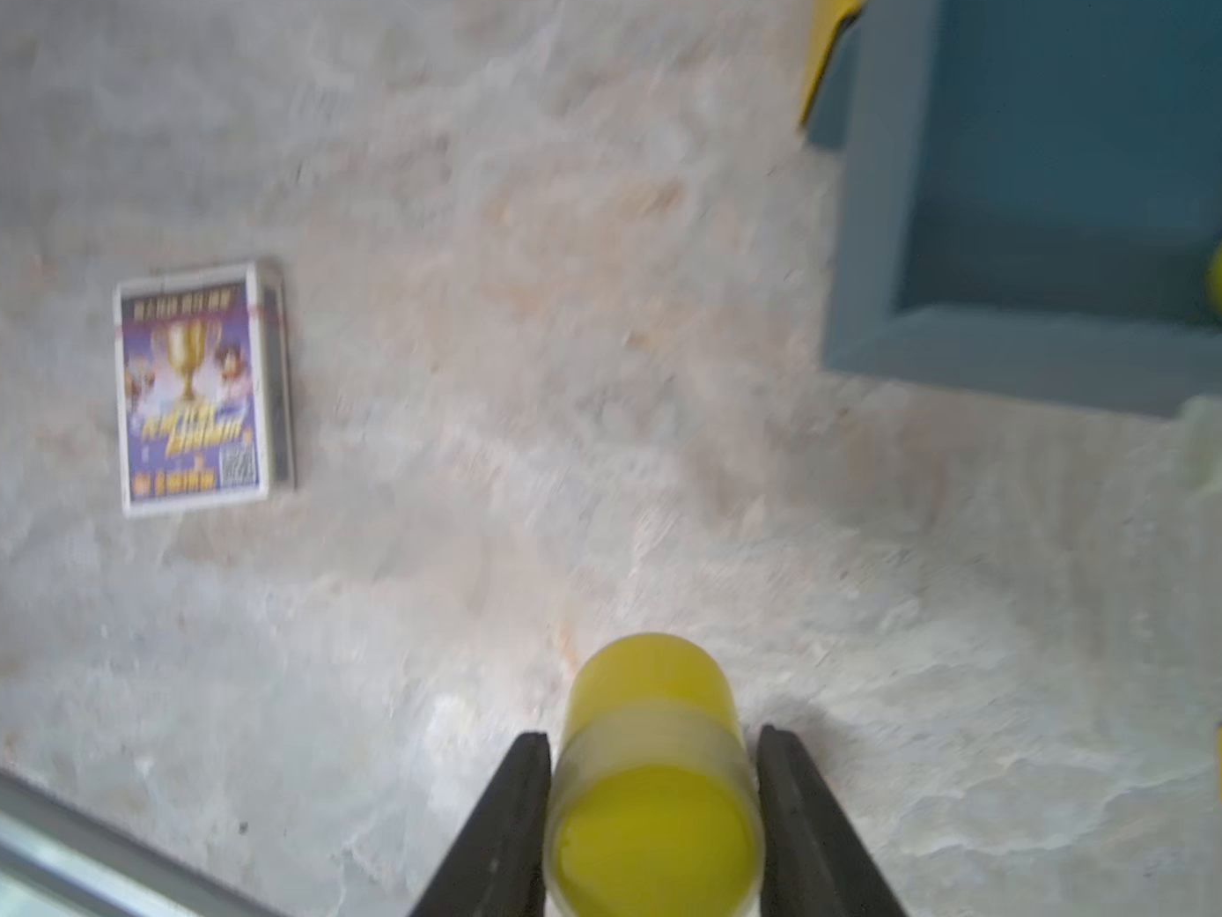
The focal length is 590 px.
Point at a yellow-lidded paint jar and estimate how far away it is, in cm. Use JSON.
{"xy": [651, 838], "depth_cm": 7.7}
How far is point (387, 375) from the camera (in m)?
0.26
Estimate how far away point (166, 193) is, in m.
0.27
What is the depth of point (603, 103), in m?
0.27
